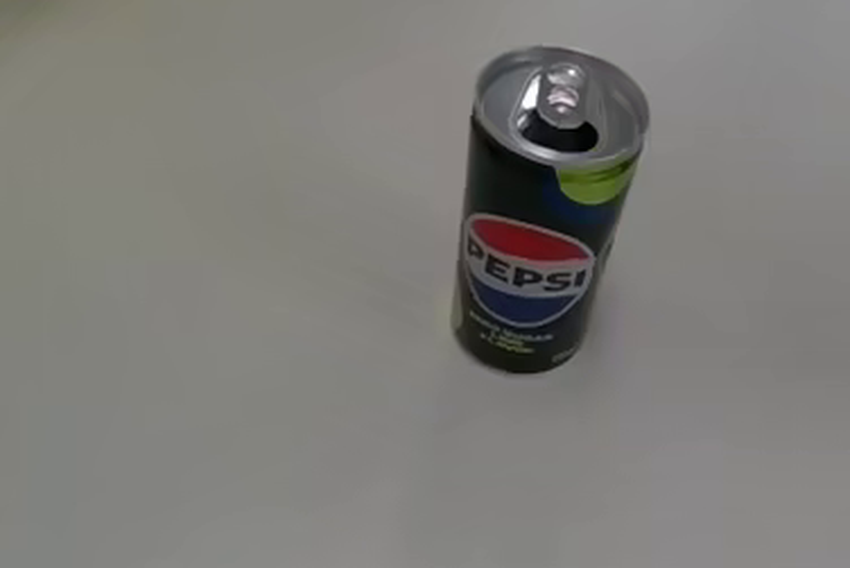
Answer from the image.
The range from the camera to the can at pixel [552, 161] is 0.246 m.
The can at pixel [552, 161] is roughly 0.047 m across.
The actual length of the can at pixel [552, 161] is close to 0.112 m.
